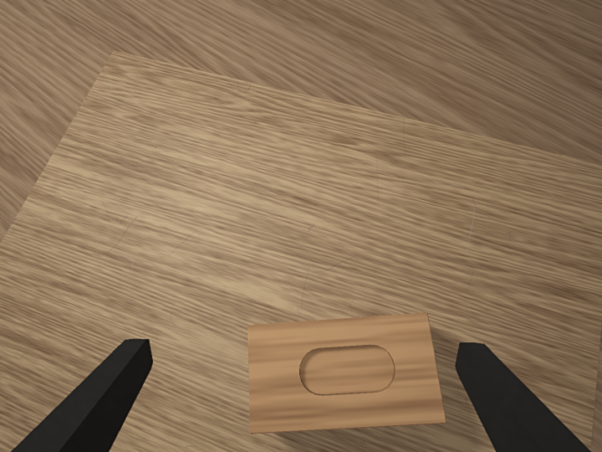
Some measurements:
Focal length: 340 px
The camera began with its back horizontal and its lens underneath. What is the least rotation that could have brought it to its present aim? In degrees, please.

18

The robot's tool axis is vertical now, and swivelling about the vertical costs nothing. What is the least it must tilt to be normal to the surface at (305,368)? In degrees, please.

1

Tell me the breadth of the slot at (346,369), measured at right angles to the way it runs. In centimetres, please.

2

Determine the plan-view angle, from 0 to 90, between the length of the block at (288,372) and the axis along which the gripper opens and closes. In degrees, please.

4

